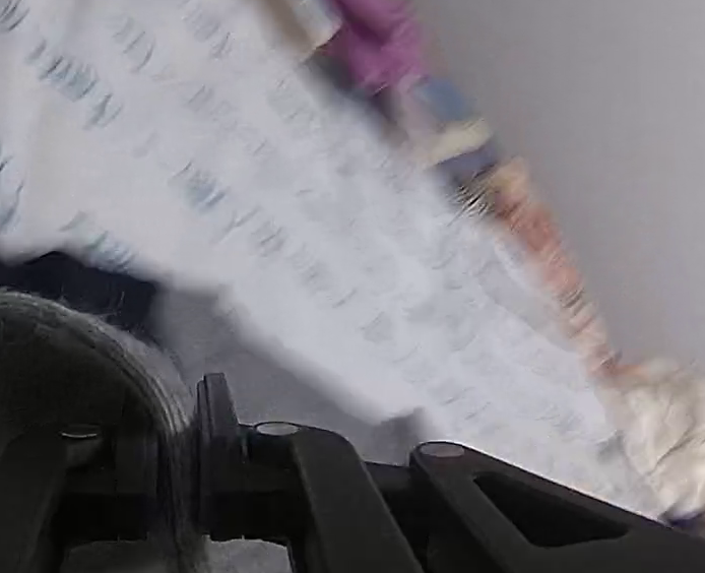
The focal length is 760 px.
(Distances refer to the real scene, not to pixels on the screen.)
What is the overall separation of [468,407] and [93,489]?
406 millimetres

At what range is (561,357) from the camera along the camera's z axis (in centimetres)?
73.7

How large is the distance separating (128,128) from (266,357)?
0.101 metres

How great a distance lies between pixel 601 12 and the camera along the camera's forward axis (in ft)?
5.999

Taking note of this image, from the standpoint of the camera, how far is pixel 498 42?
1.901 meters

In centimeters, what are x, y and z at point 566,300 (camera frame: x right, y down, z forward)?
(35.8, 2.7, 122.9)

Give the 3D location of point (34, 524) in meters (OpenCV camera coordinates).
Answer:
(-0.033, 0.026, 0.073)

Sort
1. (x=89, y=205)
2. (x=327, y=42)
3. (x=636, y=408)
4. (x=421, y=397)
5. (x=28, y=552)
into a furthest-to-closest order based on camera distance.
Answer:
(x=636, y=408), (x=327, y=42), (x=421, y=397), (x=89, y=205), (x=28, y=552)

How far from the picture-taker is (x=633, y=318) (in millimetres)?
2019

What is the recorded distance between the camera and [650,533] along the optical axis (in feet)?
0.253

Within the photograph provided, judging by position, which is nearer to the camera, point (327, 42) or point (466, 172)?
point (327, 42)

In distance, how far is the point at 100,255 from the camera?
226 mm

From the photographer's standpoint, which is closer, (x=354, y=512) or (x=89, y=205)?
(x=354, y=512)

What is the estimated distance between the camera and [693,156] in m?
1.877

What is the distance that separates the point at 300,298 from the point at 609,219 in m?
1.792

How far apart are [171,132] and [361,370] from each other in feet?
0.469

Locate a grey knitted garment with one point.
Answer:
[35,360]

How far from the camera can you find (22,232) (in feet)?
0.651
